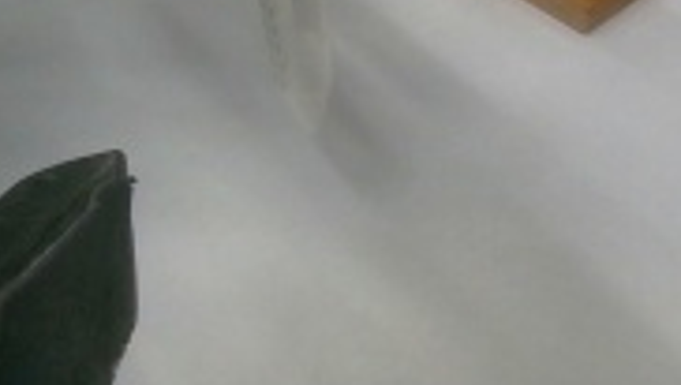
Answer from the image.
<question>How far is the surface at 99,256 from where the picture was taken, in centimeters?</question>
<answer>about 8.2 centimeters</answer>
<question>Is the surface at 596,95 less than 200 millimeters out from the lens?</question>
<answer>nope</answer>
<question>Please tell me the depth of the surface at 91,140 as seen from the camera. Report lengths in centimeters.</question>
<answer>about 31.2 centimeters</answer>
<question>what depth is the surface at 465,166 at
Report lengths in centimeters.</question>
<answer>about 28.7 centimeters</answer>
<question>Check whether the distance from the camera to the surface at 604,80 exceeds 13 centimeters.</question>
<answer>yep</answer>
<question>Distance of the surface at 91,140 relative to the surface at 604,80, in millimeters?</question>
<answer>about 197 millimeters</answer>
